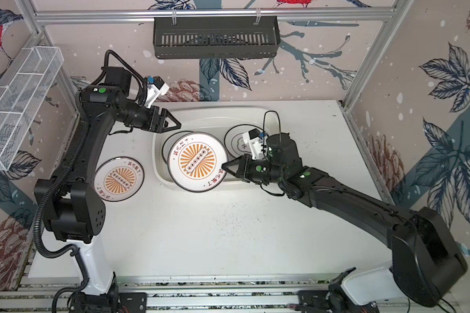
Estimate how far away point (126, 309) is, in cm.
74.1
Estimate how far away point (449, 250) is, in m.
0.443
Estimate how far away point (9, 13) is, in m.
0.866
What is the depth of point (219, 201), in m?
0.949
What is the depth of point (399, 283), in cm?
47.5
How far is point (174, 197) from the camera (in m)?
0.957
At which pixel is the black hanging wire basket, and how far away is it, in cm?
(189, 37), 108.0 cm
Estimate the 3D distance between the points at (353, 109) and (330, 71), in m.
0.232
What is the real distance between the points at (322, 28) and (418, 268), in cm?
83.5
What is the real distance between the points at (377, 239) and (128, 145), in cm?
85.4
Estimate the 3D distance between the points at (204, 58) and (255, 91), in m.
0.272
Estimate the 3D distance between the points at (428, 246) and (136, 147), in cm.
88.8
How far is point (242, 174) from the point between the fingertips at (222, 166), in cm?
11.2
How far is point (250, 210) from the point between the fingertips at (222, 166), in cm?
21.2
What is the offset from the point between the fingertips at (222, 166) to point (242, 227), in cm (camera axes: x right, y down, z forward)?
6.9, 20.1, 7.4
